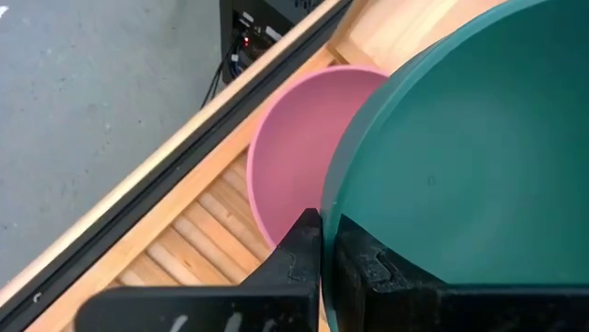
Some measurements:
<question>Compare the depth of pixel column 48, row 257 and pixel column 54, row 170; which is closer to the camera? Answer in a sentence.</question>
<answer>Comparing pixel column 48, row 257 with pixel column 54, row 170, the nearer to the camera is pixel column 48, row 257.</answer>
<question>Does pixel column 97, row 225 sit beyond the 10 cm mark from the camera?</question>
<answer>Yes.</answer>
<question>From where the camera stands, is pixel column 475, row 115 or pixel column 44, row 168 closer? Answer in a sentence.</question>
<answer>Comparing how far pixel column 475, row 115 and pixel column 44, row 168 are from the camera, the nearer is pixel column 475, row 115.</answer>
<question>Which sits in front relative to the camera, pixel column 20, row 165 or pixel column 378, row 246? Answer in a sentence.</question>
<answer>Pixel column 20, row 165 and pixel column 378, row 246 differ in depth, and the closer of them is pixel column 378, row 246.</answer>
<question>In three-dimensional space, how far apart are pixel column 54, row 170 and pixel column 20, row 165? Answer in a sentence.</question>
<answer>Measured in 3D, the distance from pixel column 54, row 170 to pixel column 20, row 165 is 10 cm.</answer>
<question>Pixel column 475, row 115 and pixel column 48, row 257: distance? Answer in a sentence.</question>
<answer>A string stretched from pixel column 475, row 115 to pixel column 48, row 257 would measure 27 cm.</answer>
